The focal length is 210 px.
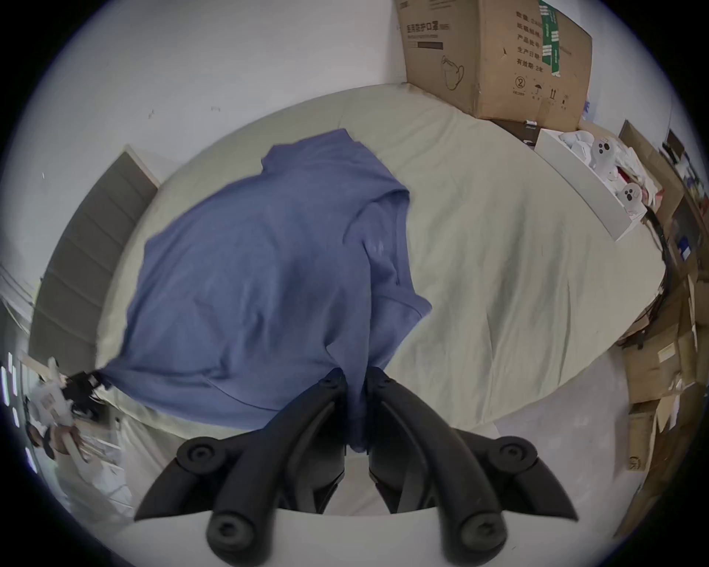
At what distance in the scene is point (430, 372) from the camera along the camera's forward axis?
181 millimetres

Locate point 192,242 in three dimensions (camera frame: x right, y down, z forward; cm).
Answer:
(-33.5, -8.5, 34.5)

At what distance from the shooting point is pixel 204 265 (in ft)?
1.005

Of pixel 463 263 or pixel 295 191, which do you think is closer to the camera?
pixel 463 263

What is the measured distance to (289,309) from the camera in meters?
0.229

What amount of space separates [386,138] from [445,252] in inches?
12.28

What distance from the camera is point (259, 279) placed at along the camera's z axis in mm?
260

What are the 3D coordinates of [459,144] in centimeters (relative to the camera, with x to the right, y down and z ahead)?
(21.7, -28.7, 33.3)

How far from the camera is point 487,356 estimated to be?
0.174 m

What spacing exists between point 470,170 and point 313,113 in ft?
1.970

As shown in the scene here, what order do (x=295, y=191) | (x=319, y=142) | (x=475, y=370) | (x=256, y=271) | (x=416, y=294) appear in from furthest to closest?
(x=319, y=142)
(x=295, y=191)
(x=256, y=271)
(x=416, y=294)
(x=475, y=370)

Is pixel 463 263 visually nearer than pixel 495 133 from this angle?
Yes

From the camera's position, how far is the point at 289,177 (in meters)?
0.337

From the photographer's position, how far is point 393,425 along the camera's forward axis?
0.065 m

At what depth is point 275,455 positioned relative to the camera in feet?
0.143

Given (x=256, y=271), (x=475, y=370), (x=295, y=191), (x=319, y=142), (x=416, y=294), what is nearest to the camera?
(x=475, y=370)

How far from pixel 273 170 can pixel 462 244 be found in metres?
0.374

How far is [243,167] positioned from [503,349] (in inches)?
26.08

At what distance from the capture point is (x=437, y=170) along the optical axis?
30.1 centimetres

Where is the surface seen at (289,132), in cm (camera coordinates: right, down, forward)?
(-19.7, -45.9, 50.9)

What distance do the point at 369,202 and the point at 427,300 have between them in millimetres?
159

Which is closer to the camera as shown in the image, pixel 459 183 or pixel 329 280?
pixel 329 280

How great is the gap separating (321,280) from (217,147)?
0.957 metres
